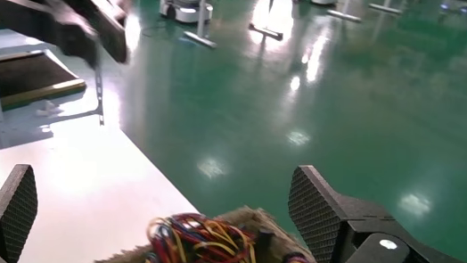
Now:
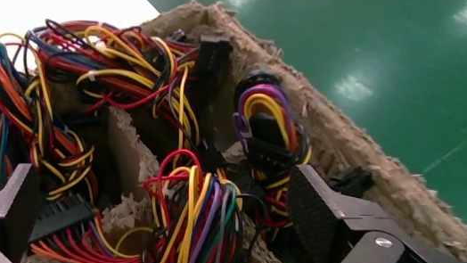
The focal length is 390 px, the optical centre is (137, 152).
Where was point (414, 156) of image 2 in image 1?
out of view
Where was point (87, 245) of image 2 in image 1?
out of view
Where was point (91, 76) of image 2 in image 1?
[204, 245]
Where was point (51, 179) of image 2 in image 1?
out of view
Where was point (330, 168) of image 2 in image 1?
out of view
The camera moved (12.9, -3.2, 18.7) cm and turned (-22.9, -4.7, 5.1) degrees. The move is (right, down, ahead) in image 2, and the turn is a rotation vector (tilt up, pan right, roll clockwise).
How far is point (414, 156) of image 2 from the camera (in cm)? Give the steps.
In image 1: out of view, so can't triangulate
Depth ~ 117.0 cm
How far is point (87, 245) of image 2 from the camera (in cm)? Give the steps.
In image 1: out of view, so can't triangulate
Depth ~ 20.9 cm
